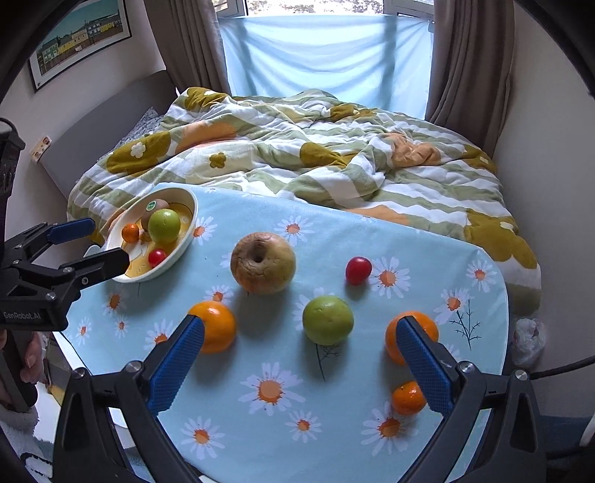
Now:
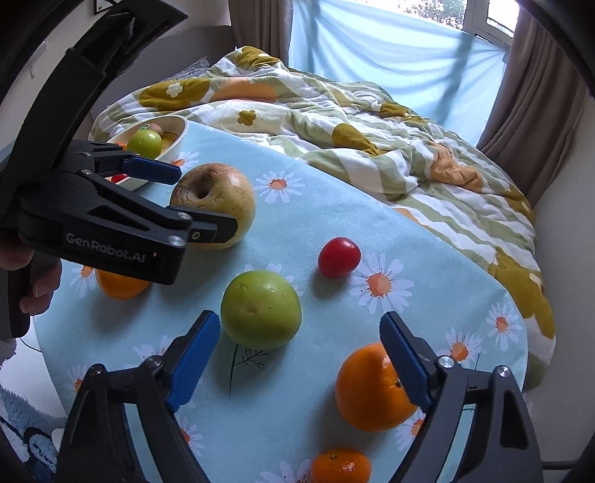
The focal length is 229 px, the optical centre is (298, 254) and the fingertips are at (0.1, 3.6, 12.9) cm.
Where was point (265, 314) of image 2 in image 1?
[337, 320]
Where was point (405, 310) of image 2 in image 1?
[409, 289]
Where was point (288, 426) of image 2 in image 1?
[368, 384]
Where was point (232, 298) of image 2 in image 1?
[313, 319]
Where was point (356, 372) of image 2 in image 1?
[396, 334]
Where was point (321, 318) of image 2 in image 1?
[360, 312]
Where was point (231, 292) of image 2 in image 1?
[310, 316]
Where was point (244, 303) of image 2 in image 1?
[323, 318]
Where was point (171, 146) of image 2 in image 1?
[193, 220]
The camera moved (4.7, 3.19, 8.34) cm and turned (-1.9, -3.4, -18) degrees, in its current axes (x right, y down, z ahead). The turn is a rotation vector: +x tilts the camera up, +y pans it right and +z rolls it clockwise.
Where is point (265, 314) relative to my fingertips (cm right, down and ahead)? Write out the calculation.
In image 1: (337, 320)
Lens distortion: small
Without the rotation = (337, 320) rotated by (1.9, 3.4, 18) degrees = (329, 323)
Disparity in x = 329 - 265 = 64 px
Pixels from centre = 329 - 298 = 31 px
Depth = (focal length × move right - pixels from centre × move ahead) / disparity = (229 × 4.7 - 31 × 8.34) / 64 = (1076.3 - 258.54) / 64 = 817.76 / 64 = 12.8 cm
Right of the camera ≈ -1.9 cm
Down from the camera ≈ 3.5 cm
Offset = (right, down, depth) - fingertips = (-1.9, 3.5, 12.8) - (0.1, 3.6, 12.9) = (-2.0, -0.1, -0.1) cm
If I closed now, would that point be between the fingertips? yes
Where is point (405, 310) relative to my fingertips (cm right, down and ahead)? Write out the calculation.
In image 1: (409, 289)
Lens distortion: too large to triangulate
Estimated depth ≈ 17.1 cm
Right of the camera ≈ 8.9 cm
Down from the camera ≈ 4.7 cm
Offset = (right, down, depth) - fingertips = (8.9, 4.7, 17.1) - (0.1, 3.6, 12.9) = (8.8, 1.1, 4.2) cm
If I closed now, would that point be between the fingertips? no
